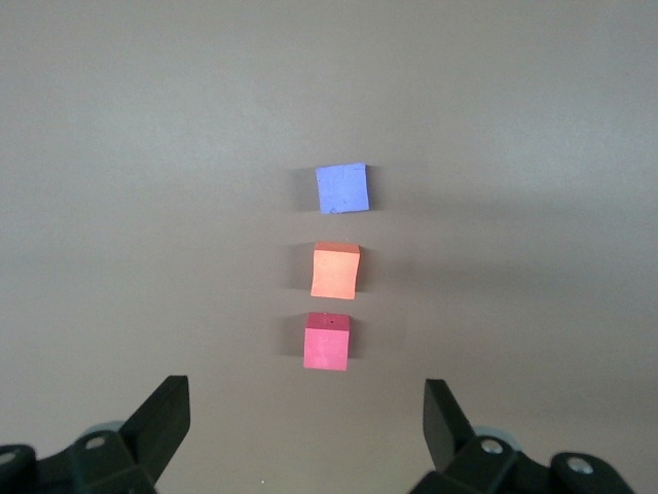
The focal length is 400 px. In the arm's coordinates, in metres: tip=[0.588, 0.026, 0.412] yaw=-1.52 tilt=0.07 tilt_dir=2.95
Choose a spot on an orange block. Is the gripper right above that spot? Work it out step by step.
Orange block: pixel (334, 259)
Going straight down, the gripper lands at: (329, 255)
Offset right in the picture ≈ 0.007 m
Offset up in the picture ≈ -0.007 m
Picture right, in the arm's axes = (cos(yaw), sin(yaw)) = (cos(-1.52), sin(-1.52)) = (0.051, -0.999)
Picture up, in the arm's axes = (-sin(yaw), cos(yaw)) = (0.999, 0.051)
Move = offset right × picture right + offset up × picture up = 0.007 × (0.051, -0.999) + (-0.007) × (0.999, 0.051) = (-0.007, -0.007) m
New position = tip + move = (0.588, 0.026) + (-0.007, -0.007) = (0.581, 0.019) m
Length of the move = √((-0.007)² + (-0.007)²) = 0.010 m
Lined up (within 0.02 m)? 0.010 < 0.02, so yes
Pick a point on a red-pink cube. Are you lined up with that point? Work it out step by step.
Red-pink cube: pixel (327, 329)
Going straight down, the gripper lands at: (329, 255)
Offset right in the picture ≈ -0.004 m
Offset up in the picture ≈ -0.105 m
Picture right, in the arm's axes = (cos(yaw), sin(yaw)) = (cos(-1.52), sin(-1.52)) = (0.051, -0.999)
Picture up, in the arm's axes = (-sin(yaw), cos(yaw)) = (0.999, 0.051)
Move = offset right × picture right + offset up × picture up = -0.004 × (0.051, -0.999) + (-0.105) × (0.999, 0.051) = (-0.105, -0.001) m
New position = tip + move = (0.588, 0.026) + (-0.105, -0.001) = (0.483, 0.025) m
Length of the move = √((-0.105)² + (-0.001)²) = 0.105 m
Lined up (within 0.02 m)? 0.105 ≥ 0.02, so no
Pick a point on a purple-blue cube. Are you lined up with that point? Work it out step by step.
Purple-blue cube: pixel (341, 182)
Going straight down, the gripper lands at: (329, 255)
Offset right in the picture ≈ 0.018 m
Offset up in the picture ≈ 0.092 m
Picture right, in the arm's axes = (cos(yaw), sin(yaw)) = (cos(-1.52), sin(-1.52)) = (0.051, -0.999)
Picture up, in the arm's axes = (-sin(yaw), cos(yaw)) = (0.999, 0.051)
Move = offset right × picture right + offset up × picture up = 0.018 × (0.051, -0.999) + 0.092 × (0.999, 0.051) = (0.093, -0.013) m
New position = tip + move = (0.588, 0.026) + (0.093, -0.013) = (0.681, 0.013) m
Length of the move = √(0.093² + (-0.013)²) = 0.094 m
Lined up (within 0.02 m)? 0.094 ≥ 0.02, so no
